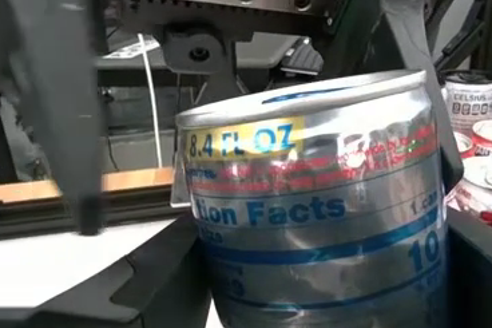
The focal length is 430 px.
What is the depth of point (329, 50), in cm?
15.9
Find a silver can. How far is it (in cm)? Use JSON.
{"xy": [312, 155], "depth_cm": 7.1}
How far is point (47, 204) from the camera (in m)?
0.612
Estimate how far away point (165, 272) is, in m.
0.069
